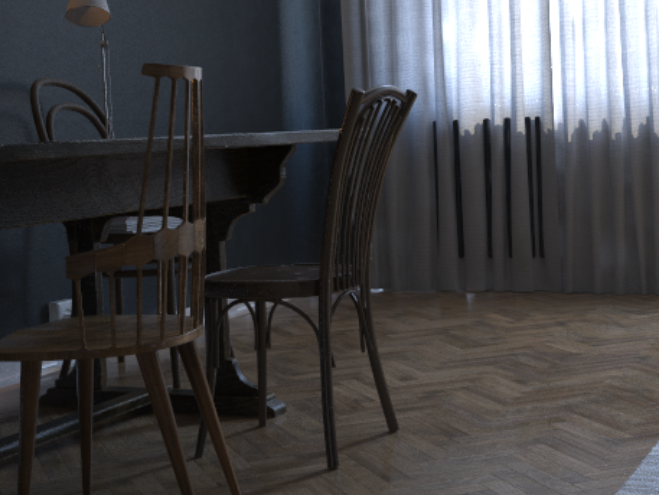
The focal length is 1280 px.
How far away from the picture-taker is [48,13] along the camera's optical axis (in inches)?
163

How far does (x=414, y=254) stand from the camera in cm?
559

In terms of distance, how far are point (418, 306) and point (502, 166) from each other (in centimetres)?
74

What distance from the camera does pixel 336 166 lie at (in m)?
2.73

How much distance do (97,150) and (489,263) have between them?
340 centimetres

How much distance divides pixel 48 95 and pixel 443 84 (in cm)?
192

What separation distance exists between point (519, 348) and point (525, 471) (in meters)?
1.44

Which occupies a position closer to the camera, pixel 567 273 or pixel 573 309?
pixel 573 309

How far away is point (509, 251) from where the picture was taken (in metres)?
5.43

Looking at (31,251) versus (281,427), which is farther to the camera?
(31,251)

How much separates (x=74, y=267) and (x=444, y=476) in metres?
0.93

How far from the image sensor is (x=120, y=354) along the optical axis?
220cm

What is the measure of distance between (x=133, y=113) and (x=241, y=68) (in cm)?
80

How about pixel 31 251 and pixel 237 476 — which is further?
pixel 31 251

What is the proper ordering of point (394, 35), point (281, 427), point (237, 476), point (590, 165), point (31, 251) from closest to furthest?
point (237, 476)
point (281, 427)
point (31, 251)
point (590, 165)
point (394, 35)

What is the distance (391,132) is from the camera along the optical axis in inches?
114

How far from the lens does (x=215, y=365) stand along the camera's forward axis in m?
2.91

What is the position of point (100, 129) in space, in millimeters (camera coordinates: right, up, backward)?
(-726, 377, -4114)

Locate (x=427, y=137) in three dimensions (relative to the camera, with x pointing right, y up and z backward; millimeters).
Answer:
(426, 476, -5525)

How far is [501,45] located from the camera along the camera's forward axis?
17.6 feet

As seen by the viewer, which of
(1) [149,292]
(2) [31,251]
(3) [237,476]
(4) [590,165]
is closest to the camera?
(3) [237,476]

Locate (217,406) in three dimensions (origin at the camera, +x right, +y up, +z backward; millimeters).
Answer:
(-289, -409, -3358)

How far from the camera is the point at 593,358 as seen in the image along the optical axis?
384 centimetres
